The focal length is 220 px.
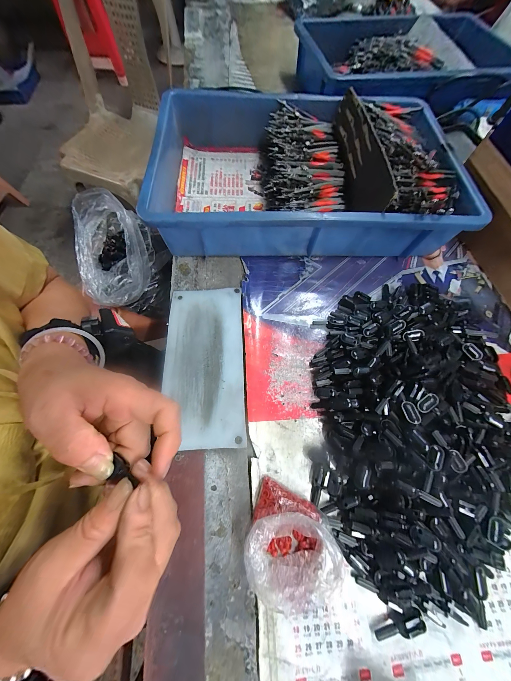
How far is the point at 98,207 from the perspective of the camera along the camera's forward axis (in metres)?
0.460

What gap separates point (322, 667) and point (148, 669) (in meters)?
0.141

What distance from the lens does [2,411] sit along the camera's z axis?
18.9 cm

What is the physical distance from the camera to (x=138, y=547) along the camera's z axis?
0.115m

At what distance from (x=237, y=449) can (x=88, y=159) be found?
1.134m

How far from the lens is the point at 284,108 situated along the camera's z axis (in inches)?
14.17

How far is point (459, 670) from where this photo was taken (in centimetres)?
18.8

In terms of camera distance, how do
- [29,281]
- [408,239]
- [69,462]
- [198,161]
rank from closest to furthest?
1. [69,462]
2. [29,281]
3. [408,239]
4. [198,161]

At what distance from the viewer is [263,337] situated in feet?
0.949

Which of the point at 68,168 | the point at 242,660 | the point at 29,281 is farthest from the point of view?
the point at 68,168

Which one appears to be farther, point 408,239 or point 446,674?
point 408,239

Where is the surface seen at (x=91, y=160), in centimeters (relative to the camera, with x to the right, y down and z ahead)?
(-60.0, -66.2, 81.6)

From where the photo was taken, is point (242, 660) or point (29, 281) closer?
point (242, 660)

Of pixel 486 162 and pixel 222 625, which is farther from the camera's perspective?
pixel 486 162

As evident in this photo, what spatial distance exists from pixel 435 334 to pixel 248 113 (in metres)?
0.453

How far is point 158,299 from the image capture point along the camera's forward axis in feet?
1.605

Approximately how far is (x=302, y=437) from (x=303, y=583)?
116 mm

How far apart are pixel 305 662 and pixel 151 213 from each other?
0.450 metres

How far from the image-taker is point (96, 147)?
0.846 meters

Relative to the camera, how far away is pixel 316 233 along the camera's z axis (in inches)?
11.33

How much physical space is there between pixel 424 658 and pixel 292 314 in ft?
1.118

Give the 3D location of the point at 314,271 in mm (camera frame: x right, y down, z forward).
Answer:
(89, -103, 332)

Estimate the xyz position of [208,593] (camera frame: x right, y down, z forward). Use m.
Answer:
(-0.041, 0.225, 0.198)
